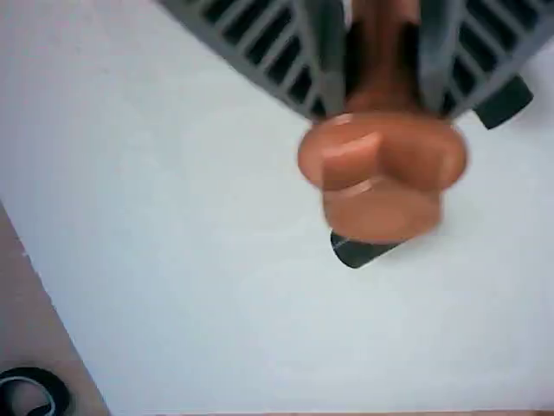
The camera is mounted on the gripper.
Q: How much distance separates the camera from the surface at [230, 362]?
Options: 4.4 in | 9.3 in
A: 9.3 in
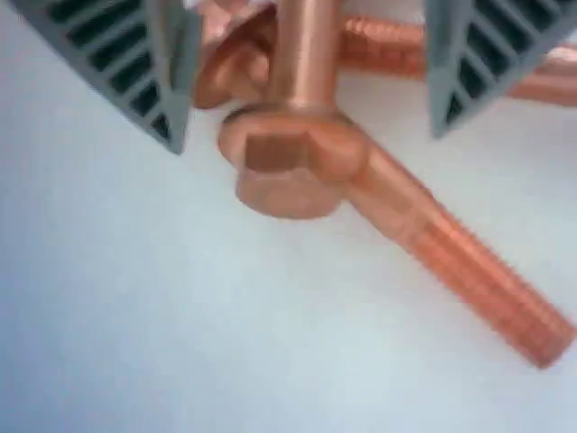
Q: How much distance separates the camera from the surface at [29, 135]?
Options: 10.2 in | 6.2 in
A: 6.2 in
